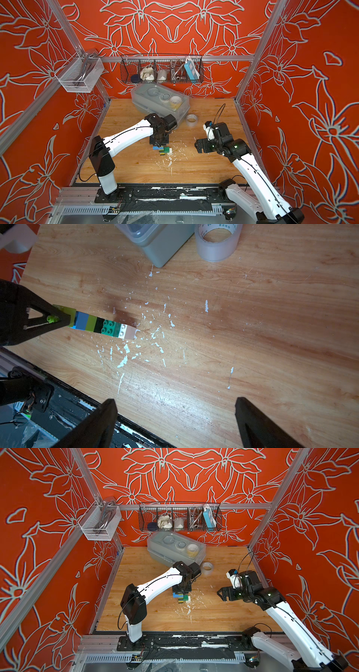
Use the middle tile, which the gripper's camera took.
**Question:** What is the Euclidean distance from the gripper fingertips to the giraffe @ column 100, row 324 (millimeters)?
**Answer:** roughly 254 mm

